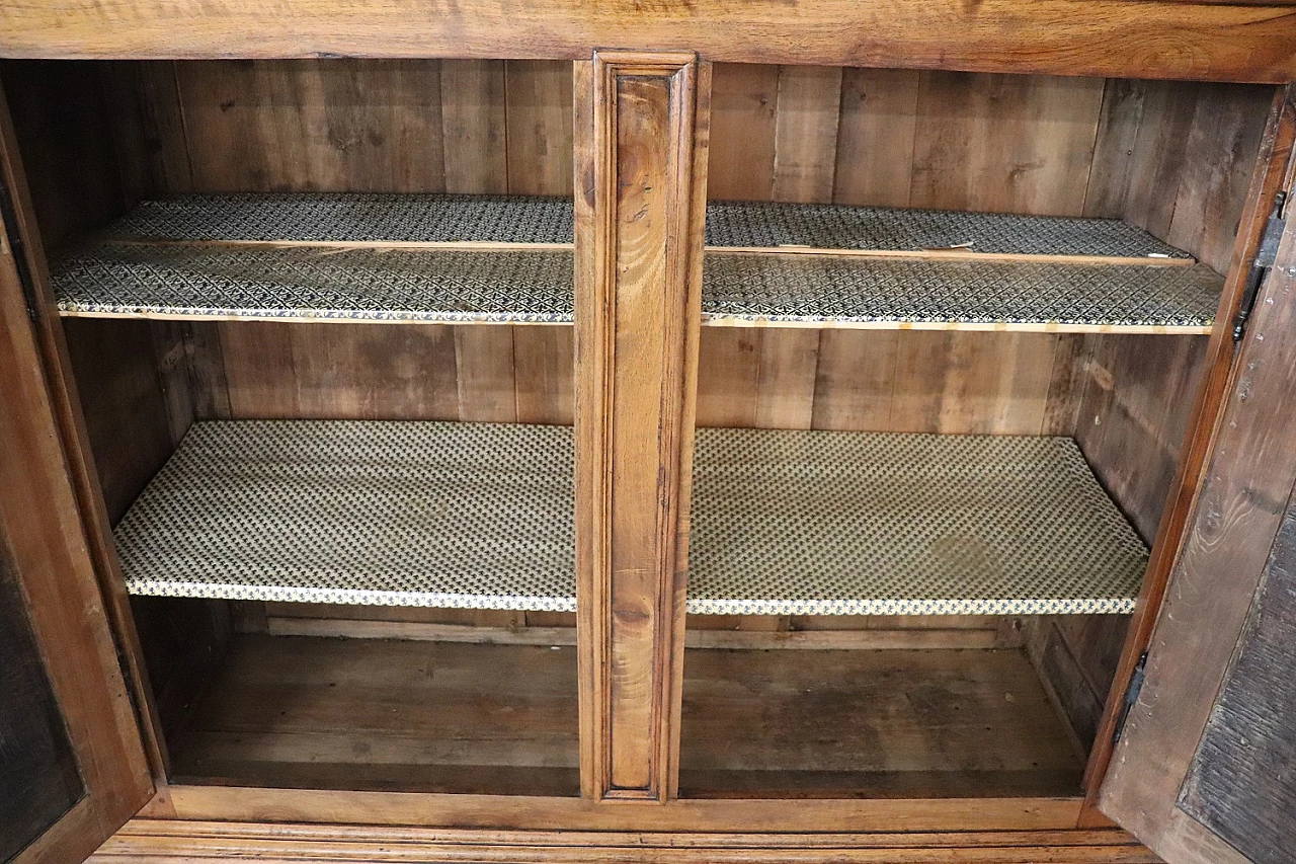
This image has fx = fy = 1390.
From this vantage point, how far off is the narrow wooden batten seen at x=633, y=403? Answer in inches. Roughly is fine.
It's about 55 in away.
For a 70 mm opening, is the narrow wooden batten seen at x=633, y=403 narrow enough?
No
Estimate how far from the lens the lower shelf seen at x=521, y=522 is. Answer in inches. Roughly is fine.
Close to 68 in.
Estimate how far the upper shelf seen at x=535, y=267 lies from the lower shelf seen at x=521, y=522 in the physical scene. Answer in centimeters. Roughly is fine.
About 35 cm, straight-line.
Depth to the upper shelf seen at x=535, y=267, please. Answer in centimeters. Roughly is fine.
It's about 152 cm away.
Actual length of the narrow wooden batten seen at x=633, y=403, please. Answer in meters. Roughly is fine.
I'd put the narrow wooden batten seen at x=633, y=403 at 0.74 m.
